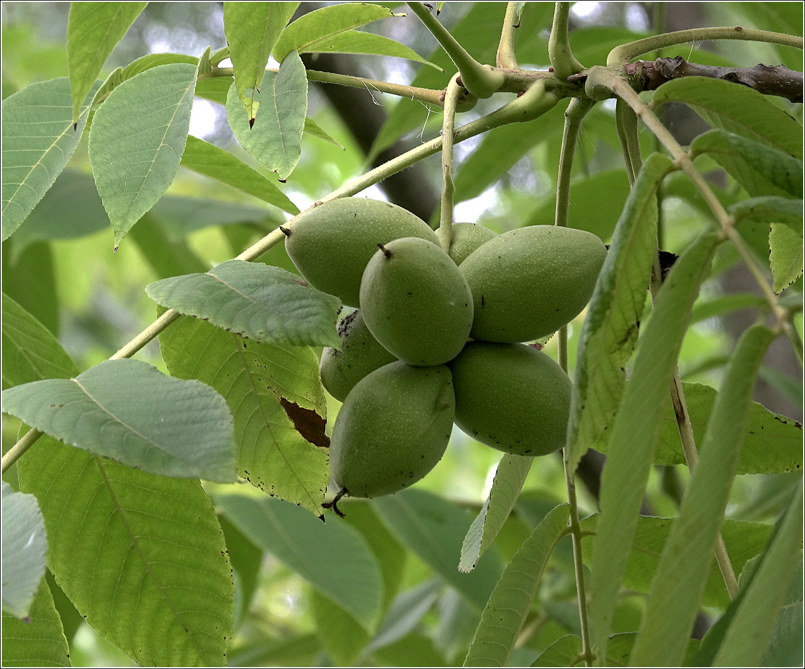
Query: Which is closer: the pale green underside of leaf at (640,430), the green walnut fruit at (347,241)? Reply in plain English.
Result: The pale green underside of leaf is closer to the camera.
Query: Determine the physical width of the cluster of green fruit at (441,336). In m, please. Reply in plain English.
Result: About 0.096 m, judging by the image.
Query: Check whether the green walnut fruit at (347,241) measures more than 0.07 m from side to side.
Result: no
